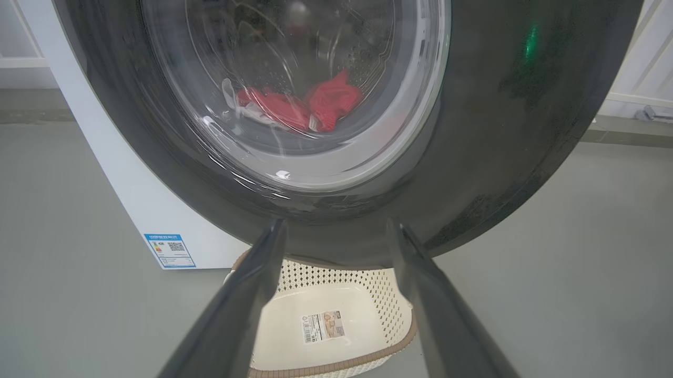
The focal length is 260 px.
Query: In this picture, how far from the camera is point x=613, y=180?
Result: Estimated at 102.5 cm.
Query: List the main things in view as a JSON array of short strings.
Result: ["washing machine", "red and white clothes", "basket", "blue and white label", "floor", "gripper fingers"]
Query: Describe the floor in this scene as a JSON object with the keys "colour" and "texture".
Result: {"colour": "grey", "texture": "smooth"}
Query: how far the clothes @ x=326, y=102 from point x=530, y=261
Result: I get 67.0 cm.
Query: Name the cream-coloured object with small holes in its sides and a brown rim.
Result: A plastic basket
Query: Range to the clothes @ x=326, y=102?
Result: The depth is 41.9 cm.
